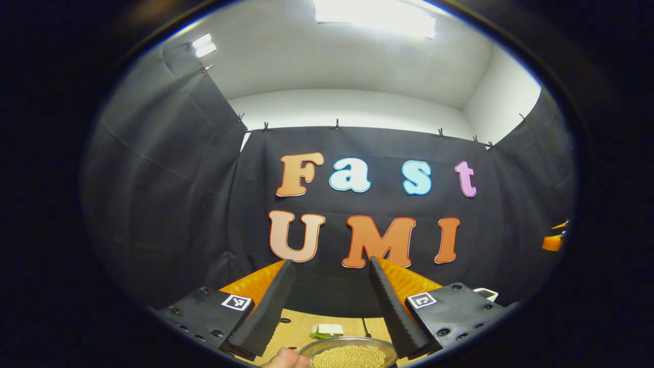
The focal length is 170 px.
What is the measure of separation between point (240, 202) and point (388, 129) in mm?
1158

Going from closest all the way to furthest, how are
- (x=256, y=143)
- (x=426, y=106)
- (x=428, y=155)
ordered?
(x=428, y=155), (x=256, y=143), (x=426, y=106)

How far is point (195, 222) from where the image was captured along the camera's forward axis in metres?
0.550

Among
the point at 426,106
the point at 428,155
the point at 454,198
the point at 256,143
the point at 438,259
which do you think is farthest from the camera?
the point at 426,106

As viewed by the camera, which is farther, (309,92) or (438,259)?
(309,92)

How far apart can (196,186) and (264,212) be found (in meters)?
0.407

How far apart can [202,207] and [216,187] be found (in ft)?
0.562

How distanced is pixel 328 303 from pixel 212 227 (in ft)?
2.443

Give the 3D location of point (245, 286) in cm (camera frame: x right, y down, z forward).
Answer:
(-6.2, 8.7, 8.9)

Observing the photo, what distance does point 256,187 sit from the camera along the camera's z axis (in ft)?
2.974

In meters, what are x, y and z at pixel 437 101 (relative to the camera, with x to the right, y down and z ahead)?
(2.217, -1.891, 2.245)

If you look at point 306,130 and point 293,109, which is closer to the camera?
point 306,130

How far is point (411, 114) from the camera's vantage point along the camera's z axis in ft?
7.368

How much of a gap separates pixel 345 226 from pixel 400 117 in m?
2.391

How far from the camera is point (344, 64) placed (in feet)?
6.151

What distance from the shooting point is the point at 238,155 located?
103.1 centimetres

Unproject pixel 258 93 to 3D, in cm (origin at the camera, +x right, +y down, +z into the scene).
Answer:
(-143.2, -221.1, 268.6)

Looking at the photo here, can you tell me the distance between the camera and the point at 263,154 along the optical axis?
1048 millimetres

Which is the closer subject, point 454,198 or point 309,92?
point 454,198

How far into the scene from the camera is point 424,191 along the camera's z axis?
784mm

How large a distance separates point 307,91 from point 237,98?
163.9cm

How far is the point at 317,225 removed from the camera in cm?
77.3

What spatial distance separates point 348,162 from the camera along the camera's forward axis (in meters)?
0.957
